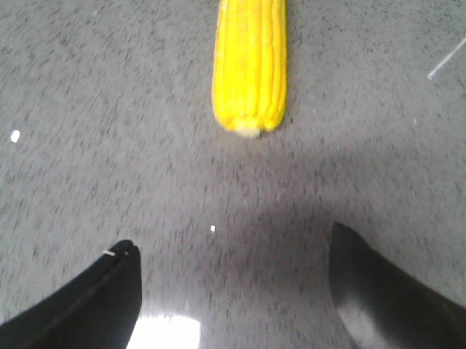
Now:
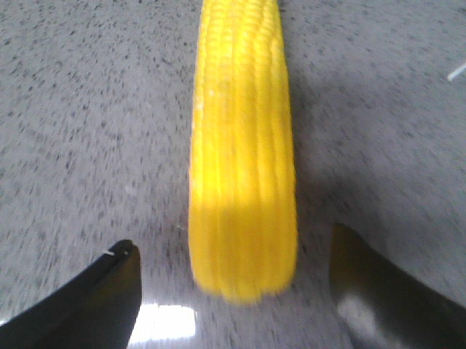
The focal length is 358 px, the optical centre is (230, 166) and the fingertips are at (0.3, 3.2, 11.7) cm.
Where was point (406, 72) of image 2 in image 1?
[370, 10]
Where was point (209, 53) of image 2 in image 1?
out of view
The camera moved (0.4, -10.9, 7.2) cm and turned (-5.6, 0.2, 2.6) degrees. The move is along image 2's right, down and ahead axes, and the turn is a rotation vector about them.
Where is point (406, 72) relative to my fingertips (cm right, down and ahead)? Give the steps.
Same point in image 1: (370, 10)
Lens distortion: small
Corrected for the turn = (370, 10) rotated by (5.6, -0.2, -2.6) degrees = (367, -40)
Disparity in y = -40 - 72 = -112 px
Pixels from centre = -40 - 166 = -206 px
Depth = (focal length · move down - pixels from centre · move ahead) / disparity = (358 · (-10.9) - (-206) · 7.2) / (-112) = (-3902.2 - (-1483.2)) / (-112) = -2419 / (-112) = 21.6 cm
Right of the camera = (x - centre x) · depth / focal length = (406 - 230) · 21.6 / 358 = 10.6 cm
Down from the camera = (y - centre y) · depth / focal length = (72 - 166) · 21.6 / 358 = -5.7 cm
From the fingertips = (right, down, depth) - fingertips = (10.6, -5.7, 21.6) - (0.3, 3.2, 11.7) = (10.3, -8.9, 9.9) cm
Between the fingers? no
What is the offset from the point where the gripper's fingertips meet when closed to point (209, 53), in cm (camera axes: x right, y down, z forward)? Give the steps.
Same point in image 1: out of view, so can't triangulate
Estimated depth ≈ 17.5 cm
Right of the camera = (x - centre x) · depth / focal length = (209 - 230) · 17.5 / 358 = -1.0 cm
Down from the camera = (y - centre y) · depth / focal length = (53 - 166) · 17.5 / 358 = -5.5 cm
From the fingertips = (right, down, depth) - fingertips = (-1.0, -5.5, 17.5) - (0.3, 3.2, 11.7) = (-1.3, -8.7, 5.8) cm
Between the fingers? no
